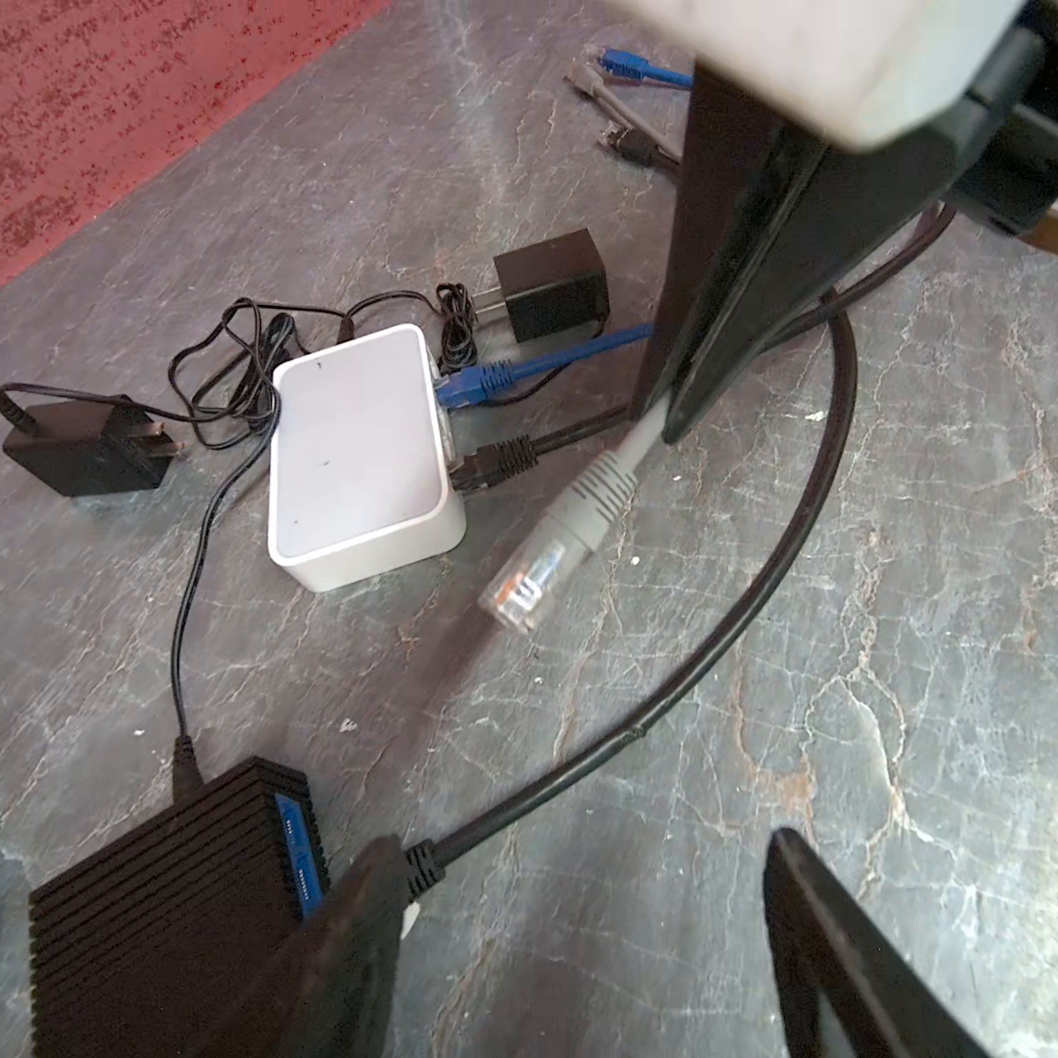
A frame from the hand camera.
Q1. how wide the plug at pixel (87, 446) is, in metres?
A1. Best guess: 0.045 metres.

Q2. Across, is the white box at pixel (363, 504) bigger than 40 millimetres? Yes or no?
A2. yes

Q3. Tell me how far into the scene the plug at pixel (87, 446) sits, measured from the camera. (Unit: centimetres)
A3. Depth: 25.5 centimetres.

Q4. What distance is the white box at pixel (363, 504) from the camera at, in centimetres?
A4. I'd estimate 22.3 centimetres.

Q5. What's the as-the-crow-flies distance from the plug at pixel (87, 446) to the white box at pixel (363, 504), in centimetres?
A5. Close to 13.6 centimetres.

